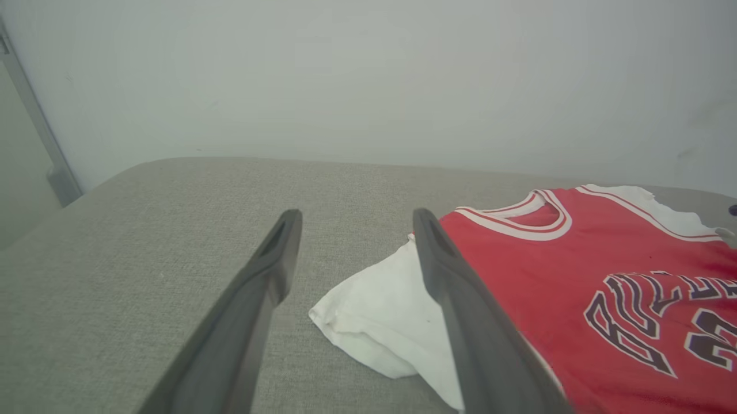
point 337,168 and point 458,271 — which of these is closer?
point 458,271

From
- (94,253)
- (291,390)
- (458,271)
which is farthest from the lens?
(94,253)

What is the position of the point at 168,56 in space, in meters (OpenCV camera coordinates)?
(-0.366, -0.266, 0.509)

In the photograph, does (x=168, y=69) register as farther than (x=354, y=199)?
Yes

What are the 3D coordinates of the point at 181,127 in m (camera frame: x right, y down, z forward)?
(-0.387, -0.151, 0.582)

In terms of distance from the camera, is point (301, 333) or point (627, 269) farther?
point (627, 269)

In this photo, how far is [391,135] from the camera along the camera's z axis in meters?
0.590

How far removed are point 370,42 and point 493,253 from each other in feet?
1.385

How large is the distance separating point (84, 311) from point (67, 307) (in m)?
0.019

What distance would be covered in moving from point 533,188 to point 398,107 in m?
0.289

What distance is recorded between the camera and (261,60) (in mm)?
514

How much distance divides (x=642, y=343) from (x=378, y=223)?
23.1 centimetres

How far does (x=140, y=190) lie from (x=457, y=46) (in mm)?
542

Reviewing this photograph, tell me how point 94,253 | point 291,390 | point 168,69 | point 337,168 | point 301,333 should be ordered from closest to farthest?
point 291,390
point 301,333
point 94,253
point 337,168
point 168,69

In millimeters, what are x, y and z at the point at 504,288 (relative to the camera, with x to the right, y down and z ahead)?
(113, 73, 230)

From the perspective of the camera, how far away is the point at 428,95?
21.58 inches

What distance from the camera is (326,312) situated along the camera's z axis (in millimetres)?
204

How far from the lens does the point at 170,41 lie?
49.5 cm

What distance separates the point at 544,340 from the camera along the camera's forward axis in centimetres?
19.3

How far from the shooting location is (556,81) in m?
0.534

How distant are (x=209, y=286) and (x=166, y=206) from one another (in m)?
0.147

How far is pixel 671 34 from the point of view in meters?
0.486

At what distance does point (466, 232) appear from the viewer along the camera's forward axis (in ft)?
0.938
